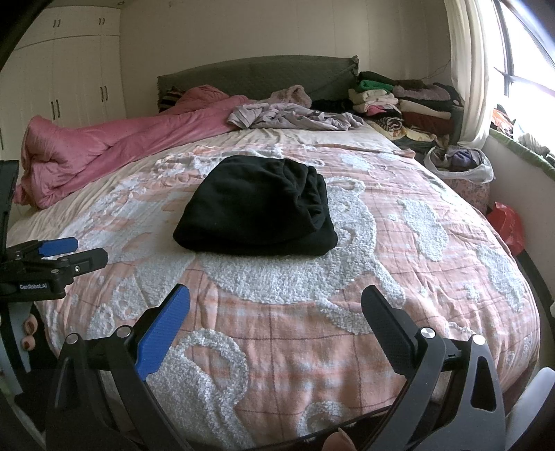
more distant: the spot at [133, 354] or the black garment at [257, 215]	The black garment at [257, 215].
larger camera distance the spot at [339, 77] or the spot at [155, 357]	The spot at [339, 77].
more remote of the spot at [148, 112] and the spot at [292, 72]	The spot at [148, 112].
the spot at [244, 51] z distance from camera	1.65 m.
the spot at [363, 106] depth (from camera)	1.42 m.
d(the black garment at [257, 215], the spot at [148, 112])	2.77 m.
